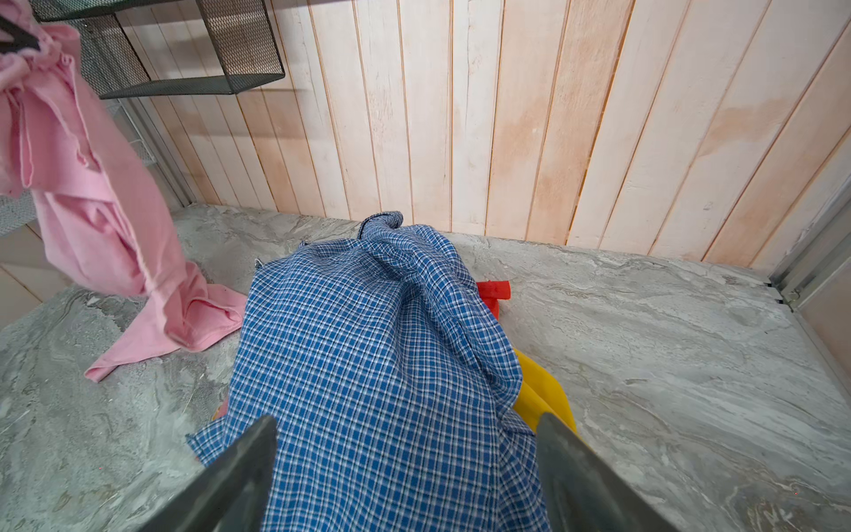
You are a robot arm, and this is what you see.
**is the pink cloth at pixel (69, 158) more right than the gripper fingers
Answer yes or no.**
No

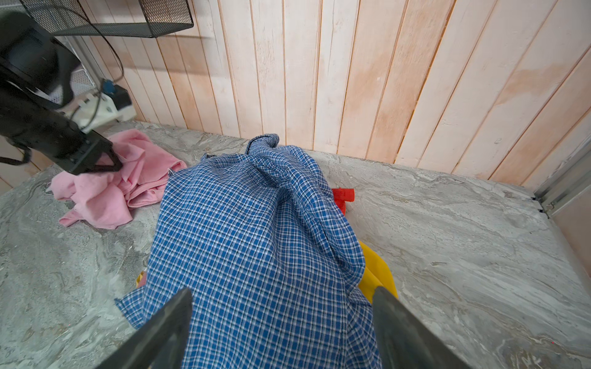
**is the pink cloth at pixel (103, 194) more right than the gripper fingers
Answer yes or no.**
No

